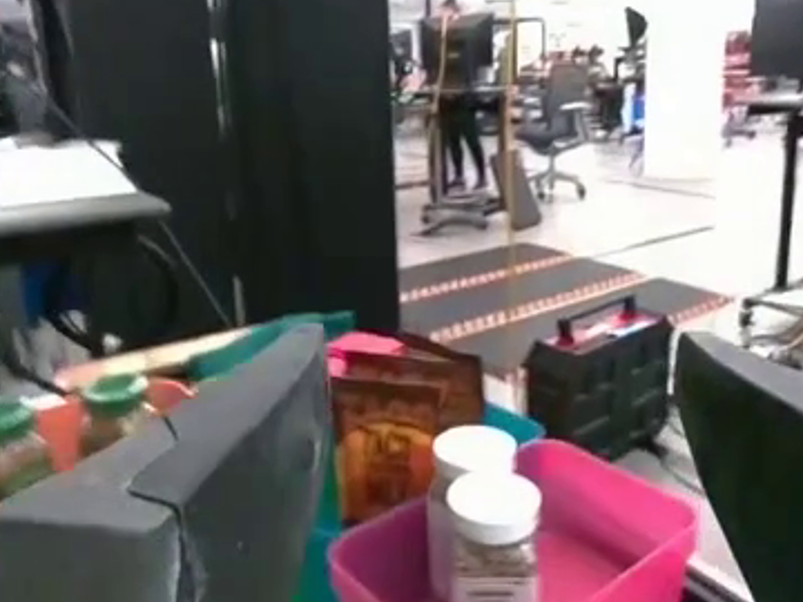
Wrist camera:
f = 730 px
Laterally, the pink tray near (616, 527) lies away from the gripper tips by 10.0 centimetres to the right.
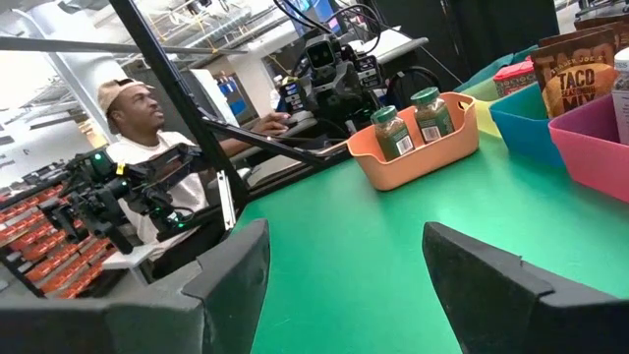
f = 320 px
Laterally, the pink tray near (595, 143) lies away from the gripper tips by 23.2 centimetres to the right.
